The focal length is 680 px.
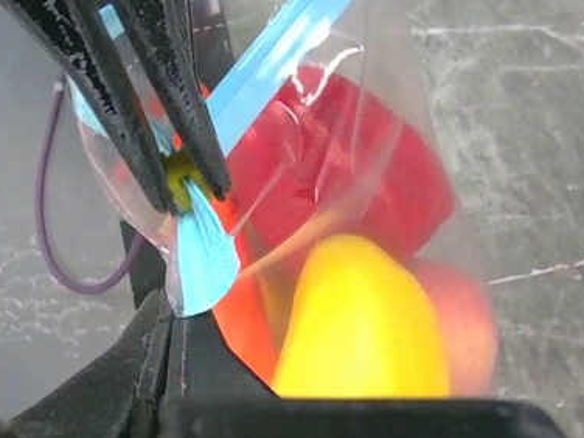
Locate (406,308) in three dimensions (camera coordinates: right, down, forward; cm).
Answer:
(3.6, 2.9, 22.6)

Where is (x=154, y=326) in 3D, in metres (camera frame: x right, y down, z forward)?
(-0.025, 0.019, 0.117)

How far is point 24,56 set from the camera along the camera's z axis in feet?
1.94

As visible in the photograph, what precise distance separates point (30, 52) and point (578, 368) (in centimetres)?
50.6

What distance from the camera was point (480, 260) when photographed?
1.550 ft

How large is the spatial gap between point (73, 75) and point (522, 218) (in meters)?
0.40

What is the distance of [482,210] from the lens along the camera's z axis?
48.1 centimetres

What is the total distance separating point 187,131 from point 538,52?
16.03 inches

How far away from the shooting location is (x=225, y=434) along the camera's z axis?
3.3 centimetres

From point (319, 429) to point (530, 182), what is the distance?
1.542ft

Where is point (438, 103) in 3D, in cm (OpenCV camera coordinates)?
(10.3, -8.3, 49.9)

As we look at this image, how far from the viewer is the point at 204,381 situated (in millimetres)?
90

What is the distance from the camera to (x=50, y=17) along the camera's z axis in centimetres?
11.9

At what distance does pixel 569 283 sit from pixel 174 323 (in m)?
0.40

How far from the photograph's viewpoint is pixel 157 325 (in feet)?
0.39

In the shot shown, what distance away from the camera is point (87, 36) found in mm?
122

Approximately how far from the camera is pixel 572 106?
477mm
